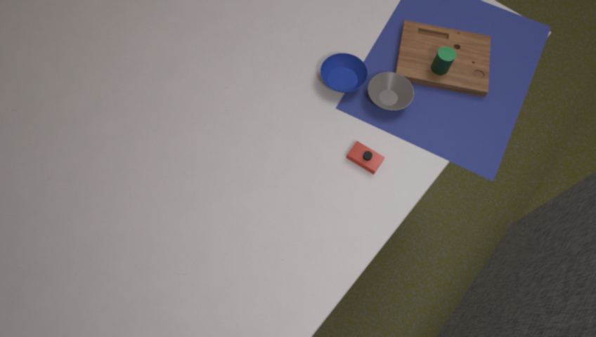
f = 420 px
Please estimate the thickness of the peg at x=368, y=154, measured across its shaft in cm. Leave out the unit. 1.9
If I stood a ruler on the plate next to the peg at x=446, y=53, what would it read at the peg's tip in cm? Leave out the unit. 5.0
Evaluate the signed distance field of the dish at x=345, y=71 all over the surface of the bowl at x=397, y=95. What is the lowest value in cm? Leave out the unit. 0.9
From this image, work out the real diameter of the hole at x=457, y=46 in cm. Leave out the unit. 1.5
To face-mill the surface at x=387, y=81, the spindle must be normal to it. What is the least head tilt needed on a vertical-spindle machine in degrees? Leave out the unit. 42
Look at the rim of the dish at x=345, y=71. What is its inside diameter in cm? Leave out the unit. 10.4
